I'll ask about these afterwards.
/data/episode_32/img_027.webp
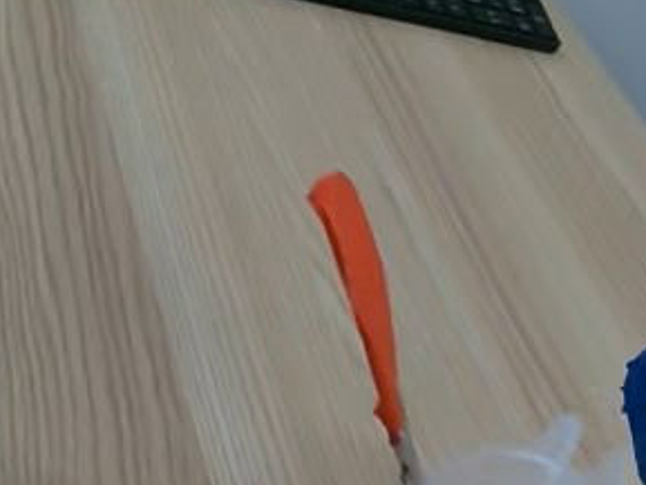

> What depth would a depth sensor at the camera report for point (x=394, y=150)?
~0.485m
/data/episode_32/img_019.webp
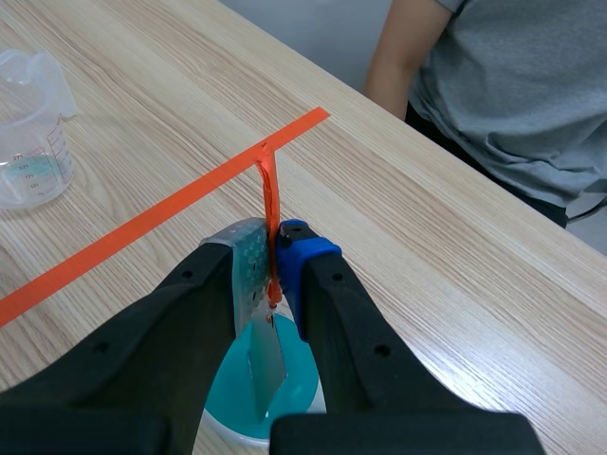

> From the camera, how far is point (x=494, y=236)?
~0.369m
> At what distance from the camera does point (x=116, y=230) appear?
~0.311m
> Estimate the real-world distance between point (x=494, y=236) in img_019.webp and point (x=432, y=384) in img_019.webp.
~0.351m
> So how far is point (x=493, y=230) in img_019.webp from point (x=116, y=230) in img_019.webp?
~0.354m
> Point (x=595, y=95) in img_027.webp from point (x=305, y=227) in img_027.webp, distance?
~0.310m
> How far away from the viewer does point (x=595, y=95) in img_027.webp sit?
~0.629m
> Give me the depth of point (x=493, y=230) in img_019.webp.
~0.373m
